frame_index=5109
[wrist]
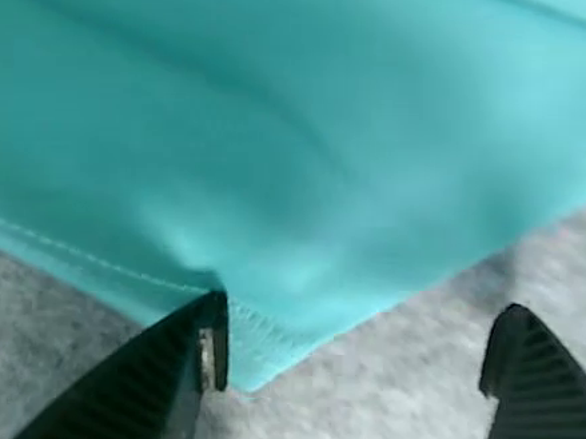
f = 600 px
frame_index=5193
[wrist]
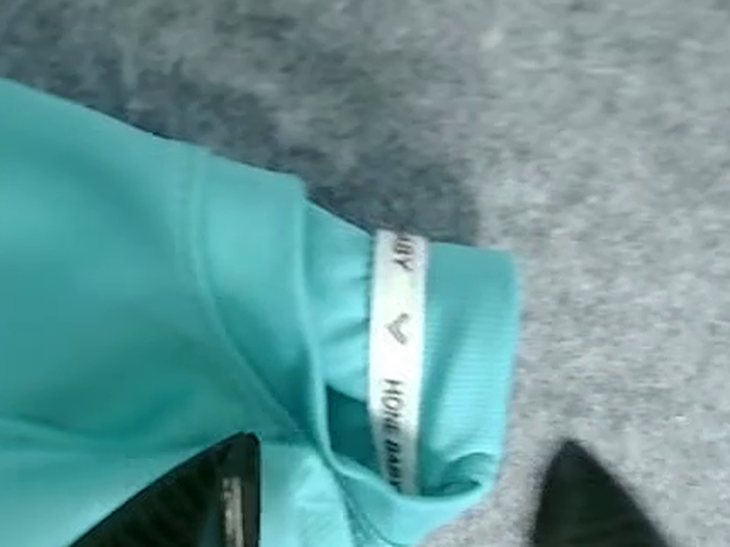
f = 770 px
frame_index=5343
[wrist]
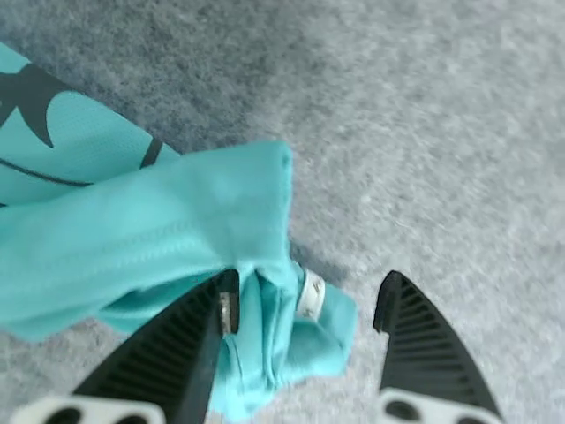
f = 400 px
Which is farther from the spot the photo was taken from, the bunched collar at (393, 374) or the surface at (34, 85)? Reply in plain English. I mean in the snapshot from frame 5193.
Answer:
Of the bunched collar at (393, 374) and the surface at (34, 85), the one sitting further away is the surface at (34, 85).
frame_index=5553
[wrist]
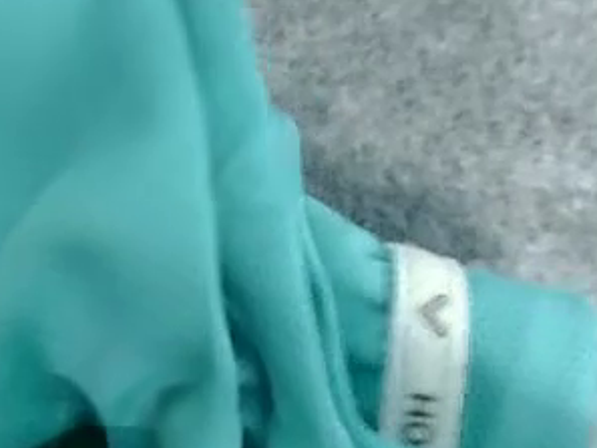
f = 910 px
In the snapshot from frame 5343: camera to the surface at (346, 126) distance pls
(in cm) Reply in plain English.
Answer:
The camera is separated from the surface at (346, 126) by 17.1 centimetres.
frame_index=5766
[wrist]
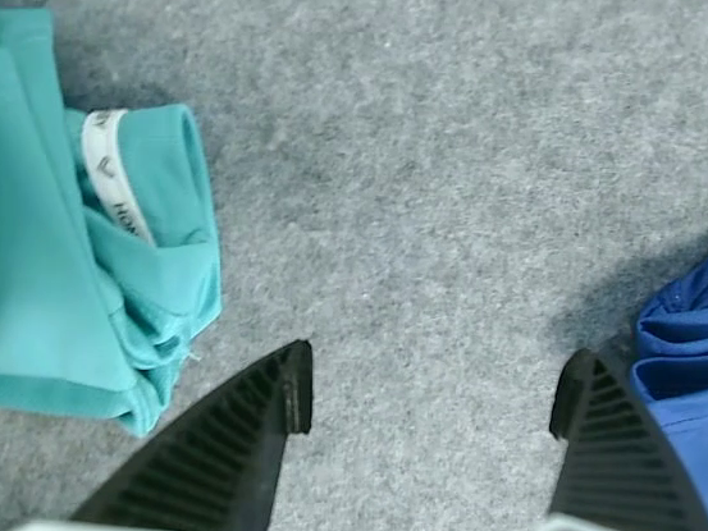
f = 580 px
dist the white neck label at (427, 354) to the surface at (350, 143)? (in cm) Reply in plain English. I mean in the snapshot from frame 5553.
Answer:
A straight line from the white neck label at (427, 354) to the surface at (350, 143) would be 4.0 centimetres long.
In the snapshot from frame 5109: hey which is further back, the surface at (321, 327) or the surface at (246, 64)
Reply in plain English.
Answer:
Of the surface at (321, 327) and the surface at (246, 64), the one with the larger depth is the surface at (321, 327).
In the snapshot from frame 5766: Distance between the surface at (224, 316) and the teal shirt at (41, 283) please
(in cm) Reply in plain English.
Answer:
The distance of the surface at (224, 316) from the teal shirt at (41, 283) is about 6.1 centimetres.
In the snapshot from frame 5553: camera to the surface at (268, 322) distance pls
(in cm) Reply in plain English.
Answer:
The surface at (268, 322) lies at roughly 12.0 centimetres from the camera.
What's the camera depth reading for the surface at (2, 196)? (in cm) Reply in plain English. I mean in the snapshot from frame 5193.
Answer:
The surface at (2, 196) is at a depth of 13.2 centimetres.
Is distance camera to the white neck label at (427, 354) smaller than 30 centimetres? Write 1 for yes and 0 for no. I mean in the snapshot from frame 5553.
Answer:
1
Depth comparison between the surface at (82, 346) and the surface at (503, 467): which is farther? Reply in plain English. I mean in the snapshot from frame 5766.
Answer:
From the camera's viewpoint, the farther of the surface at (82, 346) and the surface at (503, 467) is the surface at (503, 467).
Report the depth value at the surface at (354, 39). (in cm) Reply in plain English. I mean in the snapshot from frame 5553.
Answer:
The distance between the camera and the surface at (354, 39) comes out to 15.1 centimetres.
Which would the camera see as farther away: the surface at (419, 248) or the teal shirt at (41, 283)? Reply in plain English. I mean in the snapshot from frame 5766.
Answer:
Between the surface at (419, 248) and the teal shirt at (41, 283), the one lying at greater depth is the surface at (419, 248).
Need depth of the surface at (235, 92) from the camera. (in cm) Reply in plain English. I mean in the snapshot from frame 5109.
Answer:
The z-distance from the camera to the surface at (235, 92) is 10.4 centimetres.
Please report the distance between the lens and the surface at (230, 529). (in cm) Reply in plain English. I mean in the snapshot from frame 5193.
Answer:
Along the camera's viewing axis, the surface at (230, 529) is 11.2 centimetres out.
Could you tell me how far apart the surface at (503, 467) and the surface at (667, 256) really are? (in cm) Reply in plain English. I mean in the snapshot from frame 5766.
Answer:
The actual distance between the surface at (503, 467) and the surface at (667, 256) is close to 9.8 centimetres.
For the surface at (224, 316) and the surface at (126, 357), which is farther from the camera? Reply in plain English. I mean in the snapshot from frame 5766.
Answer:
For the surface at (224, 316) versus the surface at (126, 357), the deeper object is the surface at (224, 316).
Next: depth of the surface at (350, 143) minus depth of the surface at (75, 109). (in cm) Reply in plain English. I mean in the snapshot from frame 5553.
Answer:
The depth gap between the surface at (75, 109) and the farther surface at (350, 143) is 2.7 centimetres.
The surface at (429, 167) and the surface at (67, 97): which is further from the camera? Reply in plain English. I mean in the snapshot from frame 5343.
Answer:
As for the surface at (429, 167) and the surface at (67, 97), the farther away is the surface at (429, 167).
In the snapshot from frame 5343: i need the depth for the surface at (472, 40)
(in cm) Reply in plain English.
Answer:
The z-distance from the camera to the surface at (472, 40) is 16.5 centimetres.
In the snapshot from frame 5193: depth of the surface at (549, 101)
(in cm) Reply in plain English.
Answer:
In camera coordinates, the surface at (549, 101) has a depth of 16.2 centimetres.
